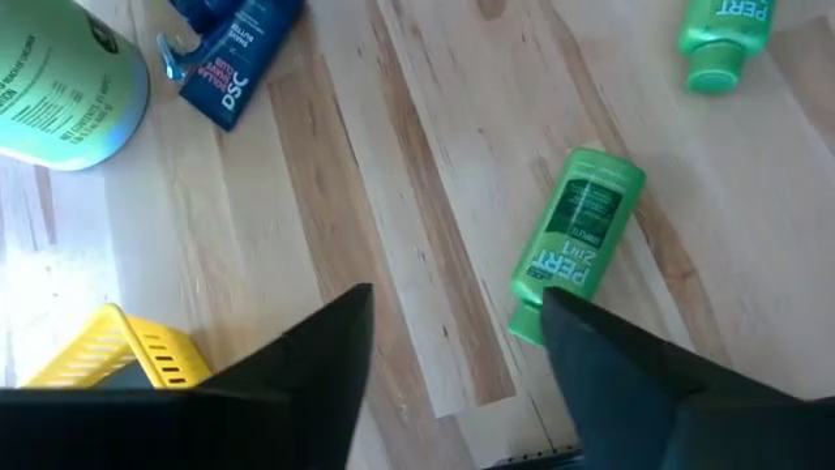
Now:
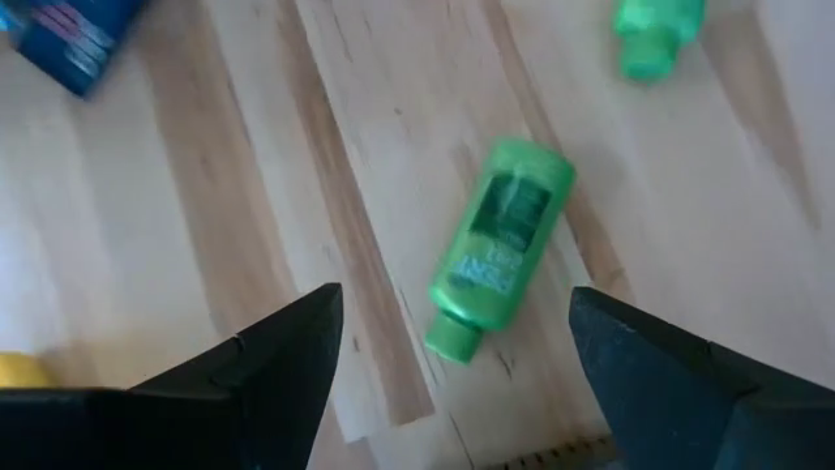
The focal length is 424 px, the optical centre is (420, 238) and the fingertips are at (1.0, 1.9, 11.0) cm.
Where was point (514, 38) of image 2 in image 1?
[585, 62]
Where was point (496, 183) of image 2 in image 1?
[570, 187]
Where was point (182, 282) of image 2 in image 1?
[300, 278]
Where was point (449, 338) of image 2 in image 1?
[530, 324]
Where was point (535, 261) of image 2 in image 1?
[608, 257]
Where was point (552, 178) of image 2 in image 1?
[623, 182]
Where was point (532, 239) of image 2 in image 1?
[605, 236]
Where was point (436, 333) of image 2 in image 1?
[517, 320]
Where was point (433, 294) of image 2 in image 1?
[514, 286]
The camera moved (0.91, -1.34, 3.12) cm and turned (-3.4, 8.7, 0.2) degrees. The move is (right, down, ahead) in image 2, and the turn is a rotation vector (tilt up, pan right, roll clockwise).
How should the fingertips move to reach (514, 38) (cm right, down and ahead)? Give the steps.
Same point in image 1: (585, 62)
Lens distortion: small
Corrected for the turn = (585, 62) rotated by (3.4, -8.7, -0.2) degrees = (517, 40)
Parallax in x = 517 − 514 = 3 px, too small to triangulate
Depth by eye ≈ 21.4 cm
Right of the camera = (x − centre x) × depth ÷ focal length = (514 − 420) × 21.4 ÷ 424 = 4.7 cm
Down from the camera = (y − centre y) × depth ÷ focal length = (38 − 238) × 21.4 ÷ 424 = -10.1 cm
From the fingertips = (right, down, depth) − fingertips = (4.7, -10.1, 21.4) − (1.0, 1.9, 11.0) = (3.7, -12.0, 10.4) cm
If I closed now, would that point be between the fingertips? no
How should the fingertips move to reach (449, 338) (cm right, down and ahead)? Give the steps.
Same point in image 1: (530, 324)
Lens distortion: small
Corrected for the turn = (530, 324) rotated by (3.4, -8.7, -0.2) degrees = (463, 296)
Parallax in y = 296 − 338 = -42 px
Pixels from centre = 296 − 238 = 58 px
Depth = (focal length × move down − pixels from centre × move ahead) ÷ parallax = (424 × (-1.34) − 58 × 3.12) ÷ (-42) = (-568.16 − 180.96) ÷ (-42) = -749.12 ÷ (-42) = 17.8 cm
Right of the camera = (x − centre x) × depth ÷ focal length = (449 − 420) × 17.8 ÷ 424 = 1.2 cm
Down from the camera = (y − centre y) × depth ÷ focal length = (338 − 238) × 17.8 ÷ 424 = 4.2 cm
From the fingertips = (right, down, depth) − fingertips = (1.2, 4.2, 17.8) − (1.0, 1.9, 11.0) = (0.2, 2.3, 6.8) cm
If I closed now, would that point be between the fingertips? no
